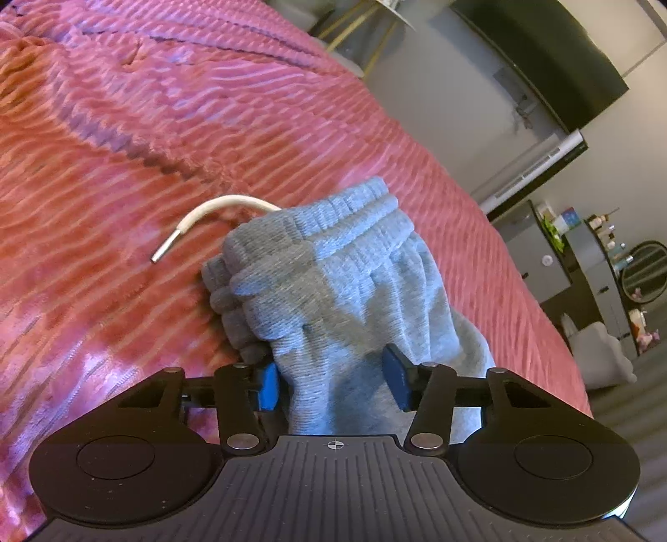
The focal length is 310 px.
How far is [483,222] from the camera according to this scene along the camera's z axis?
515 millimetres

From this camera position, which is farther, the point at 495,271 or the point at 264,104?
the point at 495,271

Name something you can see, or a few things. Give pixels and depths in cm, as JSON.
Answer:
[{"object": "pants", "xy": [333, 270], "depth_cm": 14.0}, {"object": "white drawstring", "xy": [196, 213], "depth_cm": 15.7}, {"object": "pink ribbed bedspread", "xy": [125, 138], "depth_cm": 14.5}]

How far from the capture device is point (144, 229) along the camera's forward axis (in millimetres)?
140

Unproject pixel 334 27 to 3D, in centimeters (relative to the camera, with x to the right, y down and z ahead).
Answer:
(1.0, -134.9, 131.1)

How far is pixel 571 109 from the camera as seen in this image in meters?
1.114

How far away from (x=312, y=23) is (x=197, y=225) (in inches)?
71.63

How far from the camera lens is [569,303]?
4.319ft

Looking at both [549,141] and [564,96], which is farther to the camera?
[549,141]

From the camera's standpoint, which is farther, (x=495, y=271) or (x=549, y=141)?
(x=549, y=141)

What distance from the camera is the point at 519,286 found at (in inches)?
19.92

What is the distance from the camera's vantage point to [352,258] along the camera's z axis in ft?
0.493

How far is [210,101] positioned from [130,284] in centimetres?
16.4

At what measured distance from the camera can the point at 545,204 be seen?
4.654 ft

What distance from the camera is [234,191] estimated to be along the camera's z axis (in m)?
0.186

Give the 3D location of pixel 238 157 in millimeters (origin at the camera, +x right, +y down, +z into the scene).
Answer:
(-66, -82, 202)

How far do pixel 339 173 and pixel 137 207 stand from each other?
0.585 ft

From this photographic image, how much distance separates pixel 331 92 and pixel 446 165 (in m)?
1.539
